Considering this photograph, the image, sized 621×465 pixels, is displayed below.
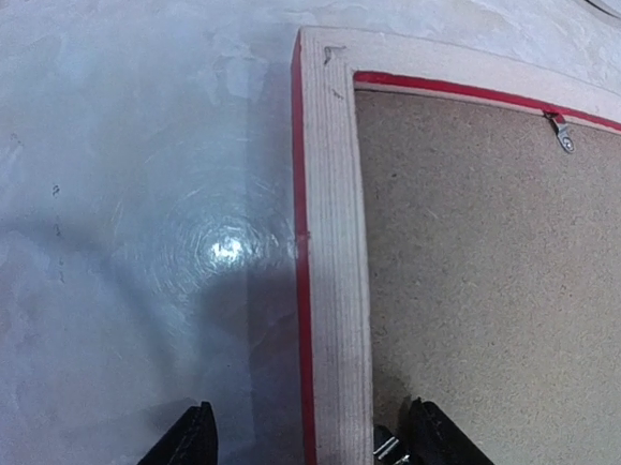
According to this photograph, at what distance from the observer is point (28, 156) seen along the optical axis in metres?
0.099

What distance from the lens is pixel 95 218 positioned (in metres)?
0.101

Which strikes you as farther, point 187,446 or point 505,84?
point 505,84

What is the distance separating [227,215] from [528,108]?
4.50 inches

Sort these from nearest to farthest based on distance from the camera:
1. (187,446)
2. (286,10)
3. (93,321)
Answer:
(187,446) < (93,321) < (286,10)

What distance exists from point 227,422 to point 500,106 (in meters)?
0.139

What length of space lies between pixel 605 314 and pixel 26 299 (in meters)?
0.204

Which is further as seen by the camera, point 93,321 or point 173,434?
point 93,321

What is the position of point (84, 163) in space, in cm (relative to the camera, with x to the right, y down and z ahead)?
(-7.0, -2.2, 10.2)

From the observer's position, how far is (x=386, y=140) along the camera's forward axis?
108mm

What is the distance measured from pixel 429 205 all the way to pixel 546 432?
92 millimetres

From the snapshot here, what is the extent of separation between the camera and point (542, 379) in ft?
0.345

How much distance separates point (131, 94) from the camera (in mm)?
109

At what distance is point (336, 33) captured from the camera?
10.2 centimetres

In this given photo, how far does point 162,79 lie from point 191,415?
101 millimetres

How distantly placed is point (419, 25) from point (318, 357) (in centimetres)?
13.0

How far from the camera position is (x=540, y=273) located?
4.38 inches

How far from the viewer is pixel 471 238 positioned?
4.26 inches

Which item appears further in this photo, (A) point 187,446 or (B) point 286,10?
(B) point 286,10

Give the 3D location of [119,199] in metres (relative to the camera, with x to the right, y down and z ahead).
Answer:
(-0.057, -0.010, 0.103)

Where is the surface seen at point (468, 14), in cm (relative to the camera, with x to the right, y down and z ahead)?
(7.1, -9.7, 14.0)

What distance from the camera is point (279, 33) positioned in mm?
121

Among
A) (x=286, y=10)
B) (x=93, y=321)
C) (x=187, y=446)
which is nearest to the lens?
(x=187, y=446)
